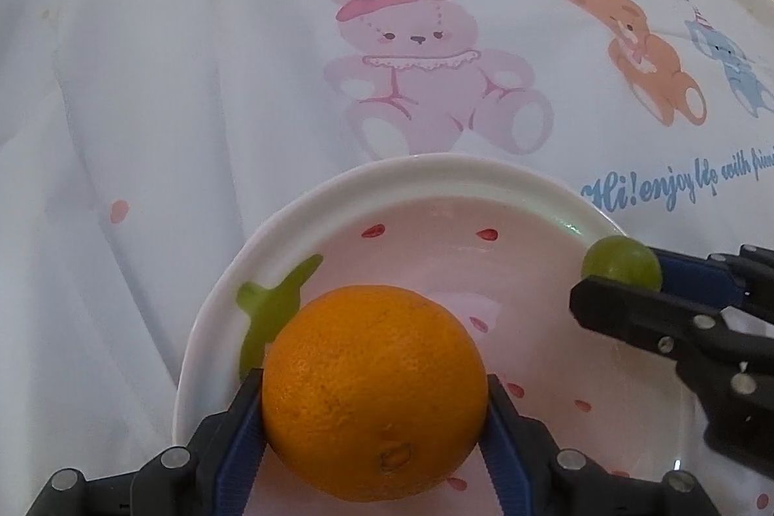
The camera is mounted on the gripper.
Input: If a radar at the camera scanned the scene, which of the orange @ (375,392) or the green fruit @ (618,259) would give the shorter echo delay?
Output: the orange
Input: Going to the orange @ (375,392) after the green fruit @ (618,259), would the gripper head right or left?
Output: left
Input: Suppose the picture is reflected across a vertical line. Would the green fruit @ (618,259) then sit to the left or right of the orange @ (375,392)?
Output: left
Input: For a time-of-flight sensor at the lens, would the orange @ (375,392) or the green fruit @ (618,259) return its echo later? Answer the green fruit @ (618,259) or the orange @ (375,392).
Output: the green fruit
